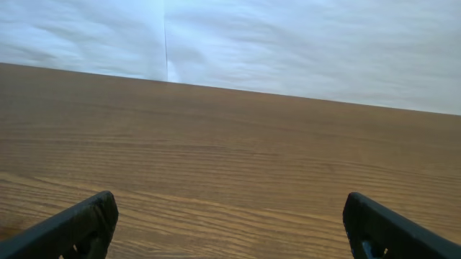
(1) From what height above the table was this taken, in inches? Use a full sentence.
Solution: The lens's height over the table is 9.9 inches.
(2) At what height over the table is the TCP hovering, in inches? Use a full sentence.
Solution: The tool tip's height over the table is 6.7 inches.
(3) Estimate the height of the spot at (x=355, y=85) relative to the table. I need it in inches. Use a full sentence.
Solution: Measured up from the table, the spot at (x=355, y=85) is at 1.9 inches.
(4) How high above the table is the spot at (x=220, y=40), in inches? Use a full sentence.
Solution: Measured up from the table, the spot at (x=220, y=40) is at 4.9 inches.
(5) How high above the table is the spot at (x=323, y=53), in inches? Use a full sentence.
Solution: Measured up from the table, the spot at (x=323, y=53) is at 4.7 inches.
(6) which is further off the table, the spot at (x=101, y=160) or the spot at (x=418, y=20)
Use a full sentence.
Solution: Of the spot at (x=101, y=160) and the spot at (x=418, y=20), the spot at (x=418, y=20) is higher.
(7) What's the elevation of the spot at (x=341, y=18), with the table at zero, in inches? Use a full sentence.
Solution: The spot at (x=341, y=18) is 7.7 inches above the table.
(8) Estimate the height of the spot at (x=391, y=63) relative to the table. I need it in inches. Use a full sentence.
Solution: Relative to the table, the height of the spot at (x=391, y=63) is 4.4 inches.
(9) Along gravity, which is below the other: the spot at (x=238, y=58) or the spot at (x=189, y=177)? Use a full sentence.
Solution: The one that's lower is the spot at (x=189, y=177).
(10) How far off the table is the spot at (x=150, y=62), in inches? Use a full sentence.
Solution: Relative to the table, the height of the spot at (x=150, y=62) is 2.0 inches.
